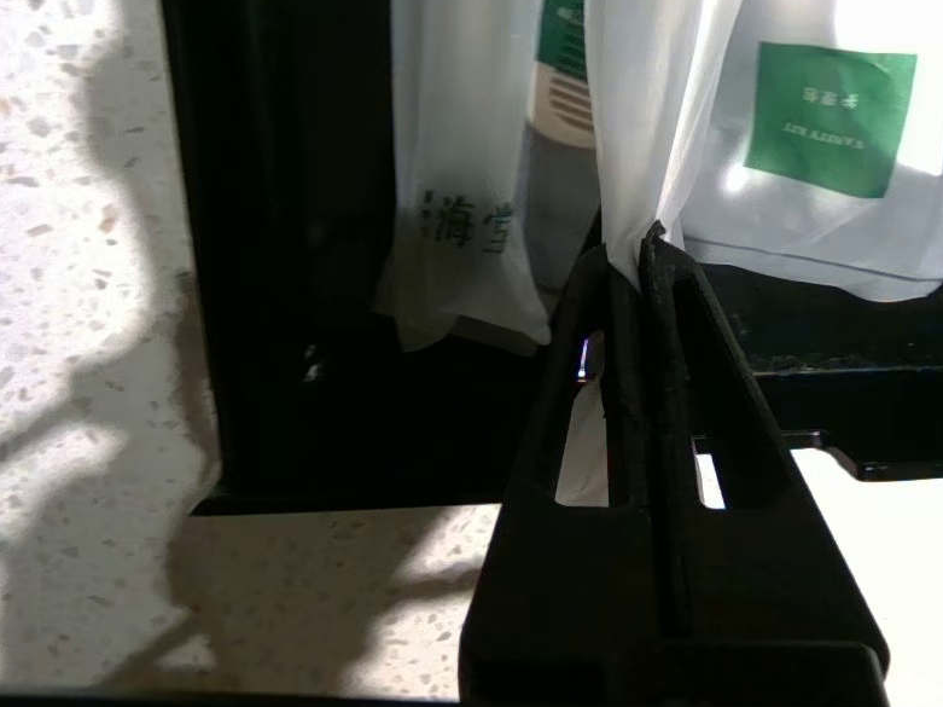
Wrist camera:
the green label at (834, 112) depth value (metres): 0.157
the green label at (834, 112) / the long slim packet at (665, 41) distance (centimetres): 4.5
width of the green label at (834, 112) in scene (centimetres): 2.9
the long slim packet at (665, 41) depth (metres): 0.133
